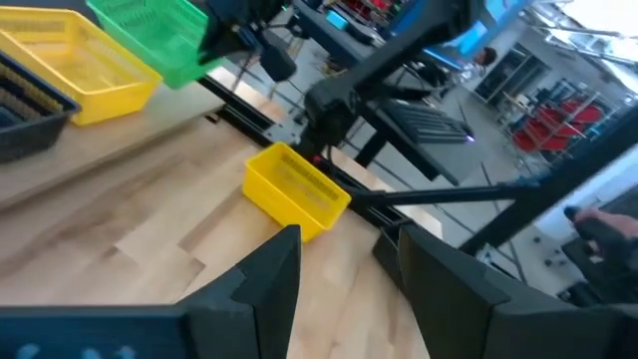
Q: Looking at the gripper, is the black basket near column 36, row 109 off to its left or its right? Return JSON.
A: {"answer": "left"}
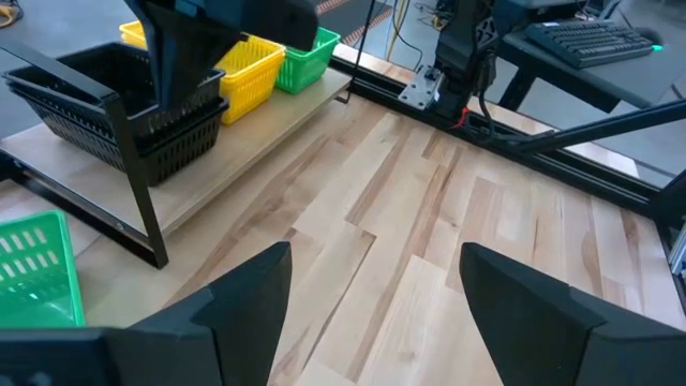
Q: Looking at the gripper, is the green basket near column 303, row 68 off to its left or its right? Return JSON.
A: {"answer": "left"}
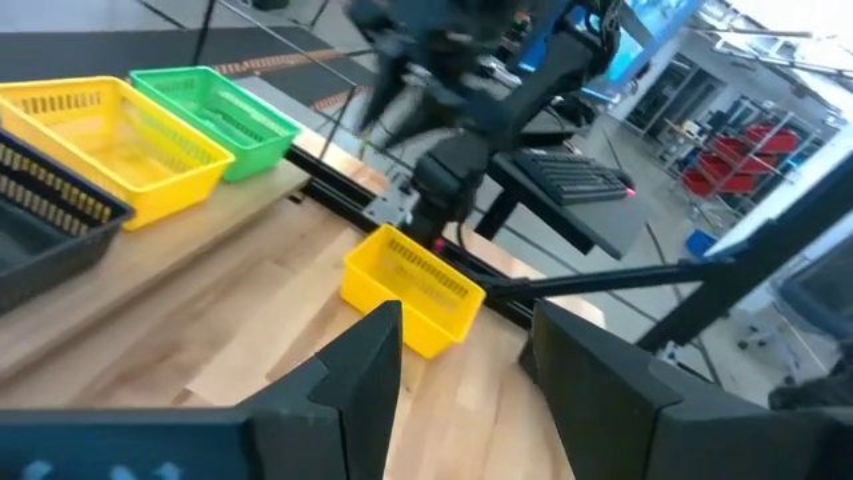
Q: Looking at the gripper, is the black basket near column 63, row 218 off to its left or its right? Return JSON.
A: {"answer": "left"}
